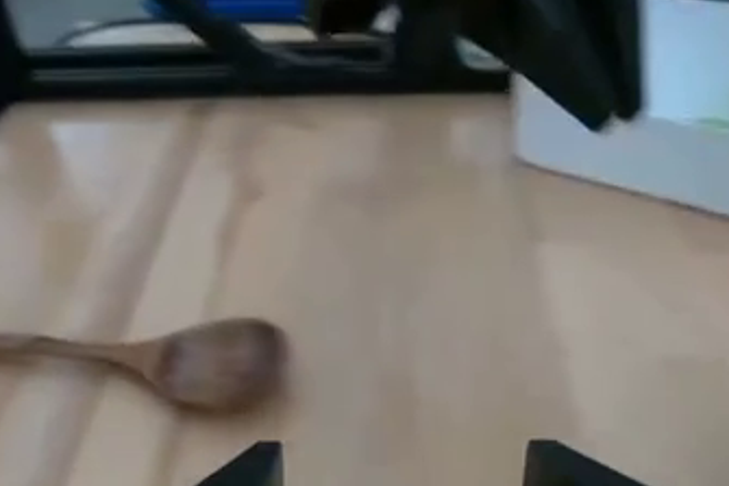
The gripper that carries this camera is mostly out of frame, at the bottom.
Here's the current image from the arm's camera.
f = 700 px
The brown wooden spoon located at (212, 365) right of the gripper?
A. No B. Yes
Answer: A
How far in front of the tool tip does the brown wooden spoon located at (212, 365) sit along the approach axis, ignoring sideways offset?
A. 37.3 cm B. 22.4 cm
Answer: B
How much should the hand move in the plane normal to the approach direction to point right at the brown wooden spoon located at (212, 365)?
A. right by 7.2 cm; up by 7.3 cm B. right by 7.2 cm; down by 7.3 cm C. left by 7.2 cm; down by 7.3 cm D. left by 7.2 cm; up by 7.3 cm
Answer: C
